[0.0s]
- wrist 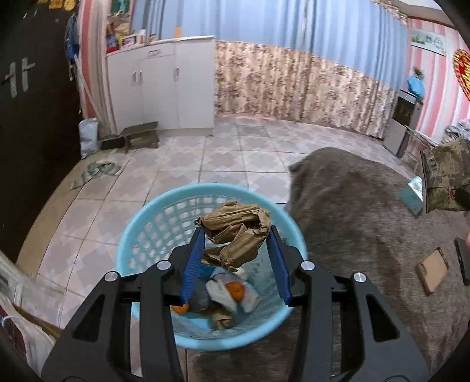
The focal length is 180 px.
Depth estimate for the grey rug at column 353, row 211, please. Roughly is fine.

0.3 metres or so.

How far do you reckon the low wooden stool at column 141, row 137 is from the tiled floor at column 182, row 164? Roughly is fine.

Best guess: 0.6 metres.

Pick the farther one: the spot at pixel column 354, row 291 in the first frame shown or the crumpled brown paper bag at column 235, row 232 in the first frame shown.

The crumpled brown paper bag at column 235, row 232 in the first frame shown is farther.

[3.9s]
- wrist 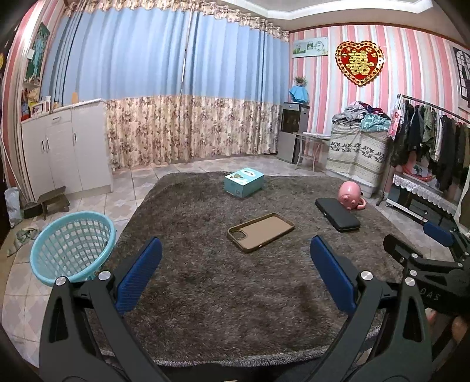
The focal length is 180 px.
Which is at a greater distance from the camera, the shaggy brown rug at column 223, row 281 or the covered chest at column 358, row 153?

The covered chest.

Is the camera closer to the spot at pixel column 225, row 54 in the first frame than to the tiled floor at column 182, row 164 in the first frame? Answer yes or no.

no

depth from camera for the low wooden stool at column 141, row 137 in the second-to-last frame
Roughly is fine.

About 1.5 metres from the camera.

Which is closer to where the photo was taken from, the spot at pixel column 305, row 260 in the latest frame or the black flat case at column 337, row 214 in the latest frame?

The spot at pixel column 305, row 260 in the latest frame is nearer.

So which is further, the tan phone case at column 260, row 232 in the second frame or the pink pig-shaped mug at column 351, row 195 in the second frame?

The pink pig-shaped mug lies farther out.

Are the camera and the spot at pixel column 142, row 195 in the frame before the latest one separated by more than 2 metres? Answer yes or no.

no

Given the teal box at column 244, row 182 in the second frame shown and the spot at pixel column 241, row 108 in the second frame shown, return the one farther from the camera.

The spot at pixel column 241, row 108 in the second frame shown sits farther back.

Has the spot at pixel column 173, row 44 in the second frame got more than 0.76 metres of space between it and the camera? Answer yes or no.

yes

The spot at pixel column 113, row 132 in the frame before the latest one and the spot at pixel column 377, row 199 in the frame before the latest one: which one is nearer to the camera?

The spot at pixel column 377, row 199 in the frame before the latest one, by the look of it.

